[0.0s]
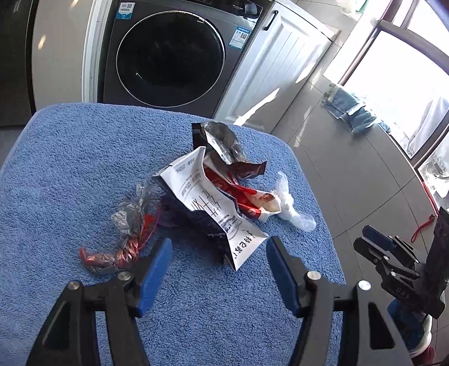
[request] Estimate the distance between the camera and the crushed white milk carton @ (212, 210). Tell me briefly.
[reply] Roughly 187 millimeters.
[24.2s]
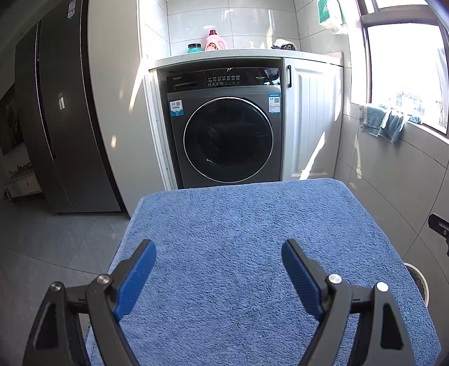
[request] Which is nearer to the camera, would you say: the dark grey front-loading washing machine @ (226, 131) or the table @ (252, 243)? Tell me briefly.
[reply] The closer one is the table.
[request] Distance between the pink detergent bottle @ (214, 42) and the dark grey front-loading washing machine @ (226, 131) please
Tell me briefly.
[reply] It's about 854 millimeters.
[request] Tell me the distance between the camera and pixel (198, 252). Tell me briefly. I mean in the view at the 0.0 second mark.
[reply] Around 202 millimeters.
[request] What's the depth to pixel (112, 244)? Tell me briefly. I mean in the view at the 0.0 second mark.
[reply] I'd say 165 millimeters.
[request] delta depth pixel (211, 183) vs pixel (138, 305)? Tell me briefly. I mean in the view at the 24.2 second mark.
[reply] Around 870 millimeters, I think.
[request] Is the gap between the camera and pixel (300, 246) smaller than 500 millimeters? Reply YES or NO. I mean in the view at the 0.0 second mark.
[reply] YES
